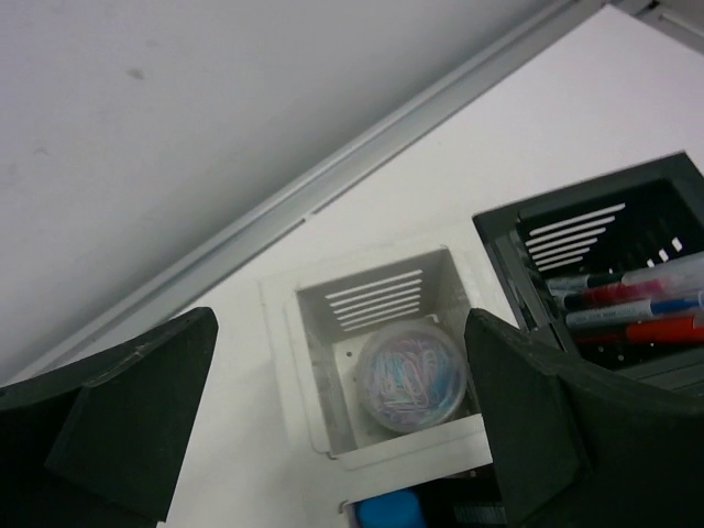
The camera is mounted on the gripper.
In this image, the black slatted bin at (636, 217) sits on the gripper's right.
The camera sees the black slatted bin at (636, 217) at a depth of 22 centimeters.
